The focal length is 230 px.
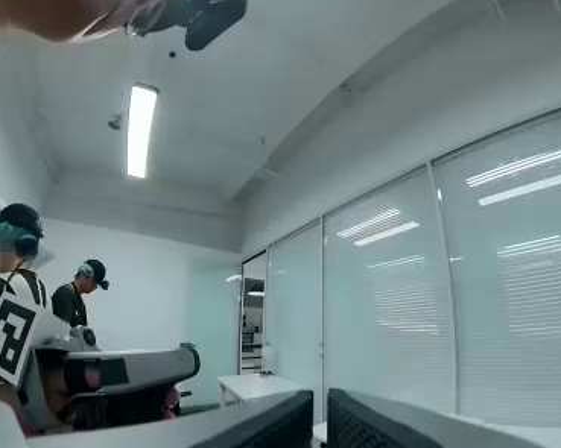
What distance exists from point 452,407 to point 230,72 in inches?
113.06

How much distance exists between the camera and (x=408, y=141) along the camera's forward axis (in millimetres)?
1518

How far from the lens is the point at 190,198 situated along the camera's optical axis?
149.03 inches

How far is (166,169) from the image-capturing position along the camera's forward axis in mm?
3306

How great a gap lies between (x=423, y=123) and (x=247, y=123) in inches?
68.37

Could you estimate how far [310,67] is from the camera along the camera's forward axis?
1.846 m

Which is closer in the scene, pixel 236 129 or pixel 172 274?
pixel 236 129

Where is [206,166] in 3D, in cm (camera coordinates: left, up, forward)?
(104.8, 82.7, 328.9)

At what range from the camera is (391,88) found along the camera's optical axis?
5.898 ft

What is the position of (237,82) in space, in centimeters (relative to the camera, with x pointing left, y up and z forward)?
(40.6, 129.3, 204.0)

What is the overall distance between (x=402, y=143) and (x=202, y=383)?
369.6 centimetres

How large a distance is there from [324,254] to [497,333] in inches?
56.93

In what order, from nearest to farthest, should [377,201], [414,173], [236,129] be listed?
[414,173]
[377,201]
[236,129]

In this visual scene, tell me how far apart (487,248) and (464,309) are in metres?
0.344

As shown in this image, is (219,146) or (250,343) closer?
(219,146)

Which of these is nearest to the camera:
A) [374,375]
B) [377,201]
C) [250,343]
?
[374,375]

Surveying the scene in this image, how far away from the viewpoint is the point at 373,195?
1.704 meters

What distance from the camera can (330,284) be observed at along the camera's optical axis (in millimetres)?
1815

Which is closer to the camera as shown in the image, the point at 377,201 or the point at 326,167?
the point at 377,201

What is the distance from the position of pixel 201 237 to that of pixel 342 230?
2482mm

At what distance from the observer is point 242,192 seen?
3961 mm

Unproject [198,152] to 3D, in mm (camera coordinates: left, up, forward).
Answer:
(1070, 947, 3026)

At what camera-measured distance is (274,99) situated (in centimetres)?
218.7
